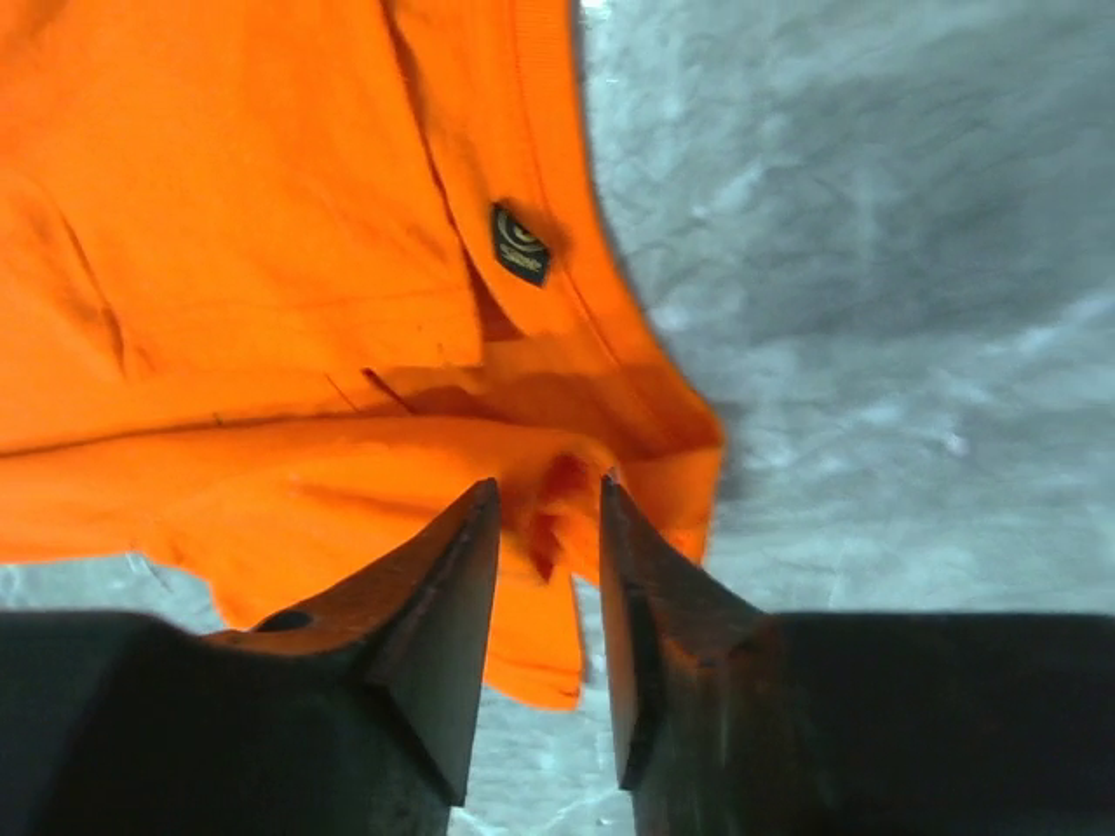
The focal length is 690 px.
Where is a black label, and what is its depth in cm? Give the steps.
Position in the image: (525, 256)
Edges: (492, 226), (545, 276)
Size in the image = √((545 − 492)² + (276 − 226)²) = 73 px
Physical size ≈ 1.8 cm
Depth = focal length × physical size ÷ size in the image = 690 × 1.8 ÷ 73 = 17.0 cm
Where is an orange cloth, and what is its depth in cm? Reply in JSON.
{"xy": [272, 347], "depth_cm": 20.4}
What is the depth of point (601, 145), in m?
0.152
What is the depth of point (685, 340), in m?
0.173
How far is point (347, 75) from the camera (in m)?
0.154
